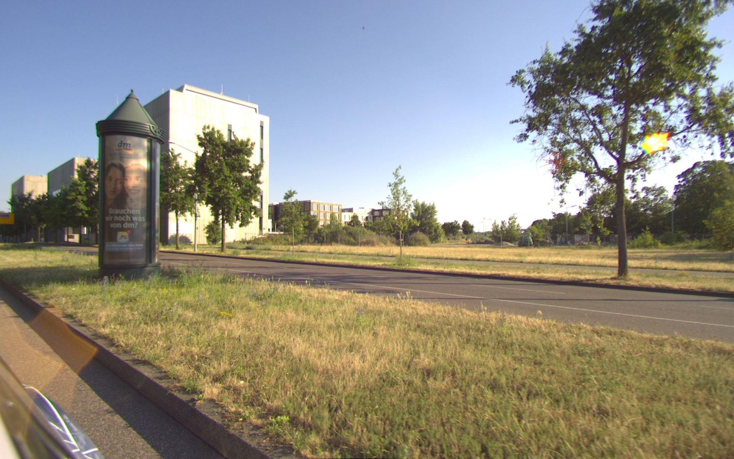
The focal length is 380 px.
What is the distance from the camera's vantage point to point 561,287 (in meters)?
13.1

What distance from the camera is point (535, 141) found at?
17.7m

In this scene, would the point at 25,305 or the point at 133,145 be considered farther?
the point at 133,145

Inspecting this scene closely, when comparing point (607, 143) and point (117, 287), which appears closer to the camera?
point (117, 287)

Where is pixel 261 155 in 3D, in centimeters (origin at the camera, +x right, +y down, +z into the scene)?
(-1870, -1326, 7123)

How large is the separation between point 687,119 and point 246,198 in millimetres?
30615

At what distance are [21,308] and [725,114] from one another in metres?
18.3

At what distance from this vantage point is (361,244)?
6110 centimetres

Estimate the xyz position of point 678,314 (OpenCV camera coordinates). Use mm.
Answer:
(6370, 1679, 7657)

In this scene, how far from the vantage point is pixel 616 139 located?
1385 cm

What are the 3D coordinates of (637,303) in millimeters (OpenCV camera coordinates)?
(6764, 1785, 9356)

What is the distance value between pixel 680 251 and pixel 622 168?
32.7 m

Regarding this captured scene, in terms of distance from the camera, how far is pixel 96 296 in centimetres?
758

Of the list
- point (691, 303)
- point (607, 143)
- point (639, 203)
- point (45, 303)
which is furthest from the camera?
point (639, 203)

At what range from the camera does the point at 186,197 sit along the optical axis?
106 ft

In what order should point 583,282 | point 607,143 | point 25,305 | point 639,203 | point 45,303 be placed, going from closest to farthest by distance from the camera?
point 45,303 → point 25,305 → point 583,282 → point 607,143 → point 639,203

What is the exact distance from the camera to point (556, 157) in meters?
17.0

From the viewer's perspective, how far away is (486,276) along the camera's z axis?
15.9m

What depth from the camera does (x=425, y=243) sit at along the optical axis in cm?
6667

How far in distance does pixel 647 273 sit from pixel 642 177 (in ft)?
12.8

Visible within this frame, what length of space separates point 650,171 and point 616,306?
8.85m

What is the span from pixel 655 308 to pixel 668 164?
30.9 ft

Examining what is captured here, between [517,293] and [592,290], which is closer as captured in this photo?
[517,293]
